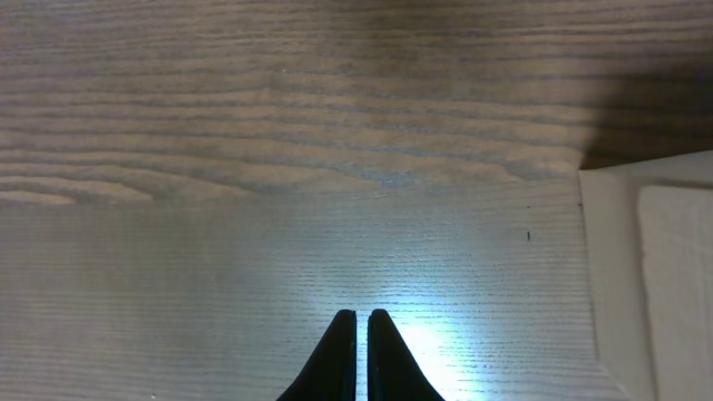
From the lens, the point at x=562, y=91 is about 222 mm away.
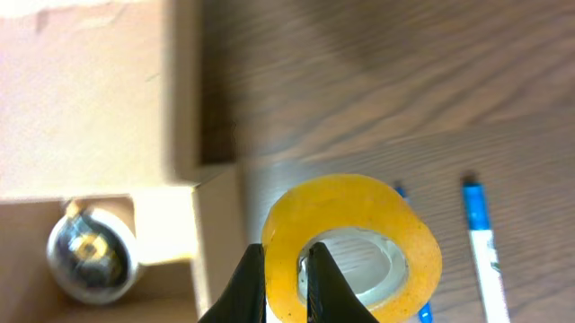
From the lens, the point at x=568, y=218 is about 243 mm away.
